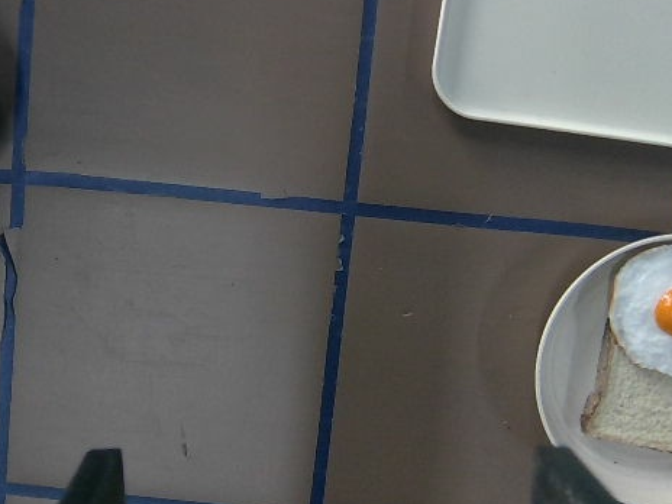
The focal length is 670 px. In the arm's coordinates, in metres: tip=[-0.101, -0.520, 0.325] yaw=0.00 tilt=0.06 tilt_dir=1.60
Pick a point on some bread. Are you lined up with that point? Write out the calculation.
Bread: at (637, 406)
Spot straight below the gripper: (292, 279)
Error right in the image ≈ 0.245 m
Error up in the image ≈ -0.096 m
Image right, in the arm's axes = (cos(yaw), sin(yaw)) = (cos(0.00), sin(0.00)) = (1.000, 0.000)
Image up, in the arm's axes = (-sin(yaw), cos(yaw)) = (0.000, 1.000)
Move = error right · image right + error up · image up = 0.245 · (1.000, 0.000) + (-0.096) · (0.000, 1.000) = (0.245, -0.096) m
Target = tip + move = (-0.101, -0.520) + (0.245, -0.096) = (0.144, -0.616) m
Length of the move = √(0.245² + (-0.096)²) = 0.263 m
Lined up (within 0.02 m)? 0.263 ≥ 0.02, so no
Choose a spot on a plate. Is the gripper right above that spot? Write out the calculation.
Plate: at (645, 478)
Spot straight below the gripper: (292, 279)
Error right in the image ≈ 0.256 m
Error up in the image ≈ -0.153 m
Image right, in the arm's axes = (cos(yaw), sin(yaw)) = (cos(0.00), sin(0.00)) = (1.000, 0.000)
Image up, in the arm's axes = (-sin(yaw), cos(yaw)) = (0.000, 1.000)
Move = error right · image right + error up · image up = 0.256 · (1.000, 0.000) + (-0.153) · (0.000, 1.000) = (0.256, -0.153) m
Target = tip + move = (-0.101, -0.520) + (0.256, -0.153) = (0.155, -0.673) m
Length of the move = √(0.256² + (-0.153)²) = 0.298 m
Lined up (within 0.02 m)? 0.298 ≥ 0.02, so no
